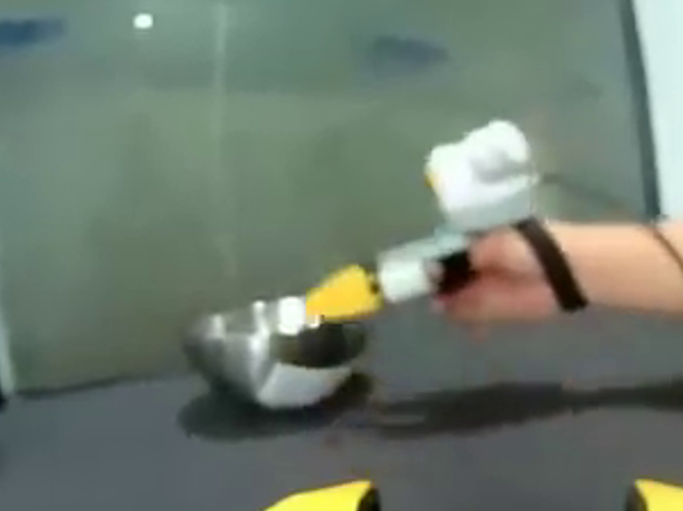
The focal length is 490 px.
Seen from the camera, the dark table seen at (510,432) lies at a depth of 33.1cm.
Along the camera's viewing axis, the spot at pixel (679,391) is 31.7cm out.
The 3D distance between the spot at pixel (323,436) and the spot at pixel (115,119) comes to 58.9cm.
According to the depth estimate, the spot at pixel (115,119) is 69.8cm from the camera.
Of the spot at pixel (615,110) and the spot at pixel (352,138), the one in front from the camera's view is the spot at pixel (352,138).
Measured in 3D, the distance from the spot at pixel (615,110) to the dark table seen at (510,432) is 136.2cm.
